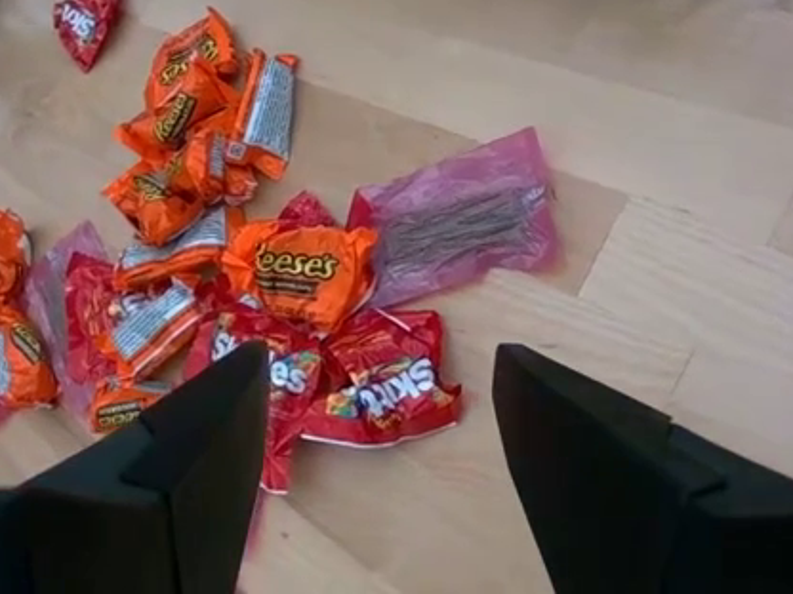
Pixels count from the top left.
### How far forward of the tool tip is the pinkish-mauve wrapper at column 496, row 168, along the tool axis? Answer in a sentence.
Looking down the gripper's axis, the fingertips are behind the pinkish-mauve wrapper at column 496, row 168 by 179 mm.

### How far forward of the tool tip is the red packet at column 88, row 10, along the tool axis? Answer in a sentence.
Looking down the gripper's axis, the fingertips are behind the red packet at column 88, row 10 by 383 mm.

### How far forward of the tool tip is the orange packet at column 147, row 263, along the tool axis? Answer in a sentence.
Looking down the gripper's axis, the fingertips are behind the orange packet at column 147, row 263 by 214 mm.

